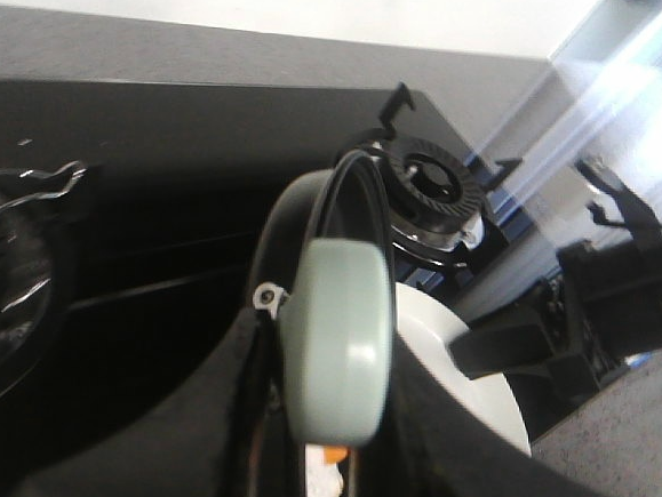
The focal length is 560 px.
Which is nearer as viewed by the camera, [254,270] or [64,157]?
[254,270]

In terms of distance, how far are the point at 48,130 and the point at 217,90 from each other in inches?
7.31

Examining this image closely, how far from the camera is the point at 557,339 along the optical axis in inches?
12.50

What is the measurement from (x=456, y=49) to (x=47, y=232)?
0.758 m

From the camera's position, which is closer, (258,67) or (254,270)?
(254,270)

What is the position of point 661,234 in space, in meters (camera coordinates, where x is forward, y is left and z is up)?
(0.293, -0.169, 0.007)

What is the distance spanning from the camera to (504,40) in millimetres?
948

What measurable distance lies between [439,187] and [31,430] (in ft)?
1.295

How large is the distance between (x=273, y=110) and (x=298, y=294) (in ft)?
1.652

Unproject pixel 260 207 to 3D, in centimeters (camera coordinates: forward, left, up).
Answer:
(46.9, 6.0, 3.5)

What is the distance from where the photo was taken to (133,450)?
67 mm

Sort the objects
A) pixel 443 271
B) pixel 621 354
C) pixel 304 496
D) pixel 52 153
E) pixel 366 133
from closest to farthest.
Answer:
pixel 304 496
pixel 621 354
pixel 52 153
pixel 443 271
pixel 366 133

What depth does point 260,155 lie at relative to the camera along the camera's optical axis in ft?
1.697

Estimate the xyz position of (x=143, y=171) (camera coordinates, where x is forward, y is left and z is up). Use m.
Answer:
(0.439, 0.148, 0.061)

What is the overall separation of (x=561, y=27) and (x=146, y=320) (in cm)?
95.4

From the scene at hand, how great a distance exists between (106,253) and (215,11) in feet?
1.118

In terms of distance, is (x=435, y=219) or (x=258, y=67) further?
(x=258, y=67)

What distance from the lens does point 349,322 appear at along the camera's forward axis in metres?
0.093

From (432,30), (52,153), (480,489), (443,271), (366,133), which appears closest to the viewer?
(480,489)

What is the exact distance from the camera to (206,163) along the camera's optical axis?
1.569 feet

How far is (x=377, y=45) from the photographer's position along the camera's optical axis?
2.593ft

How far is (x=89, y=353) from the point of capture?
334 mm

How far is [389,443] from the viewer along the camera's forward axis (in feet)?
0.276
